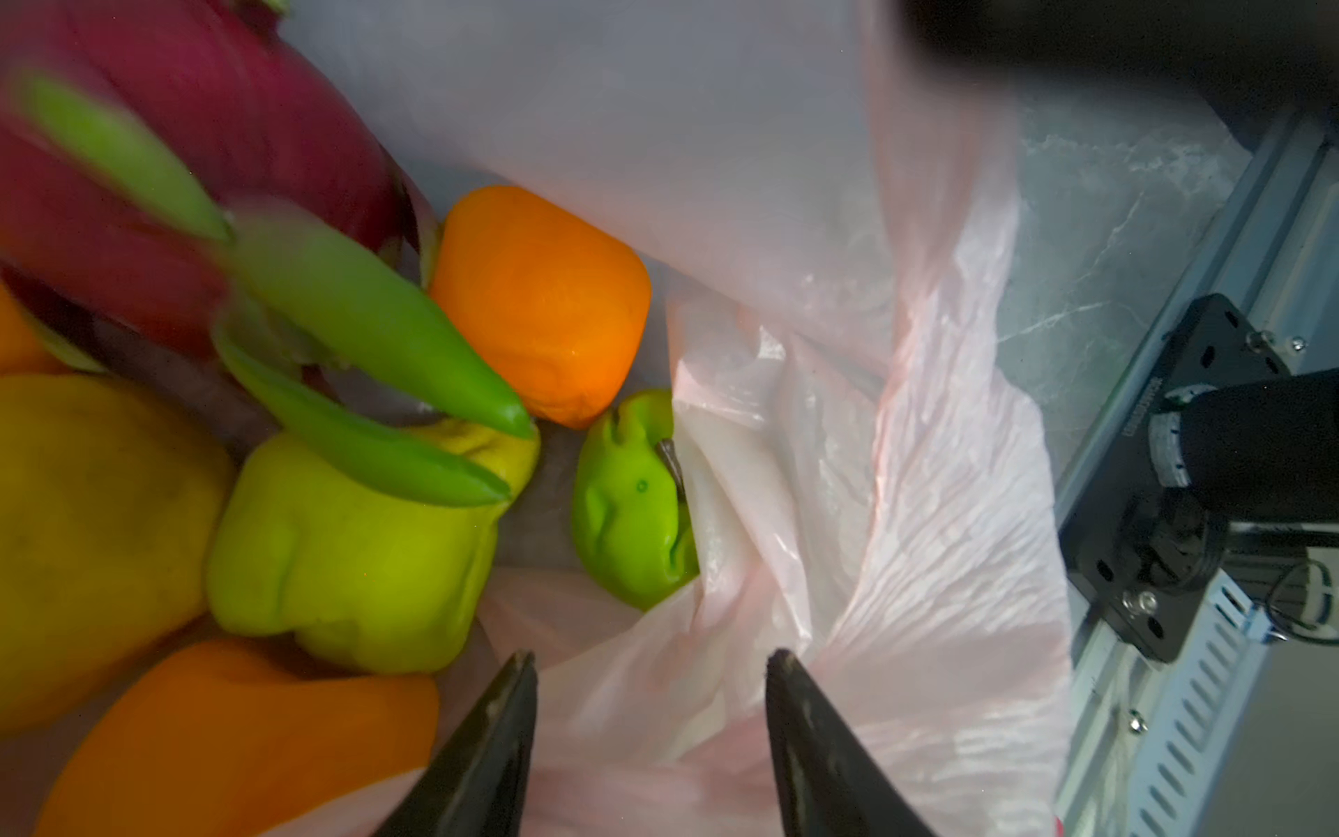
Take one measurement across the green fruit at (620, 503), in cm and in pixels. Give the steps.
Real size: about 3.3 cm
Endpoints: (571, 511), (683, 493)
Size in pixels = sqrt((683 - 571)^2 + (511 - 493)^2) = 113 px
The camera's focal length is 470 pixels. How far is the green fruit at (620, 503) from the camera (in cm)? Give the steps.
Depth = focal length * real size / size in pixels = 470 * 3.3 / 113 = 13.7 cm
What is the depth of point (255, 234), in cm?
8.5
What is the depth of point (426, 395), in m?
0.08
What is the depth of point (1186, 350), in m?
0.26
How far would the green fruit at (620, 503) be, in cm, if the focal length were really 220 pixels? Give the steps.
Depth = focal length * real size / size in pixels = 220 * 3.3 / 113 = 6.4 cm
